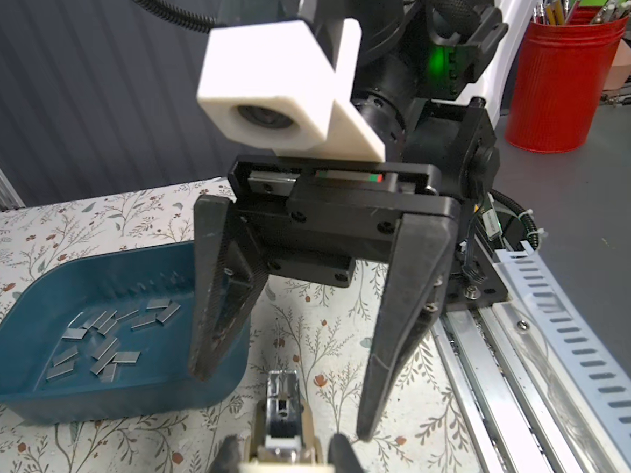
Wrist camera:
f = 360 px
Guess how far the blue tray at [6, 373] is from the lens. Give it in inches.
12.1

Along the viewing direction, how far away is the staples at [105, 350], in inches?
14.2

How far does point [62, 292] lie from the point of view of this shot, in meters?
0.385

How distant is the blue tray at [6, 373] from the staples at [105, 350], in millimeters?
85

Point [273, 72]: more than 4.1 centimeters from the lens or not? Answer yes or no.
yes

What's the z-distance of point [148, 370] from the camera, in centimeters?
34.2

